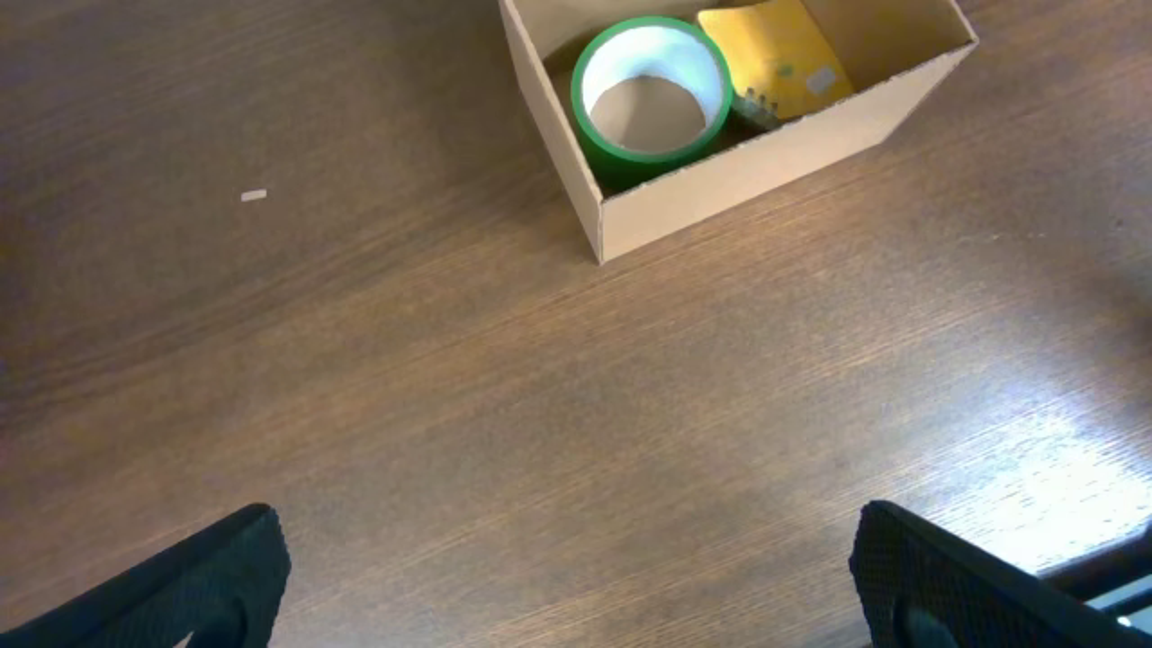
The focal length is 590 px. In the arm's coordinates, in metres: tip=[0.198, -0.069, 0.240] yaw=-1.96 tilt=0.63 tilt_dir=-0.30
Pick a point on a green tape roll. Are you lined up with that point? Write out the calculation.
Green tape roll: at (654, 45)
Spot straight below the gripper: (604, 457)
Gap right in the image ≈ 0.030 m
Gap up in the image ≈ 0.243 m
Image right, in the arm's axes = (cos(yaw), sin(yaw)) = (cos(-1.96), sin(-1.96)) = (-0.379, -0.925)
Image up, in the arm's axes = (-sin(yaw), cos(yaw)) = (0.925, -0.379)
Move = gap right × image right + gap up × image up = 0.030 × (-0.379, -0.925) + 0.243 × (0.925, -0.379) = (0.213, -0.120) m
New position = tip + move = (0.198, -0.069) + (0.213, -0.120) = (0.411, -0.189) m
Distance to move = √(0.213² + (-0.120)²) = 0.244 m
Lined up (within 0.02 m)? 0.244 ≥ 0.02, so no
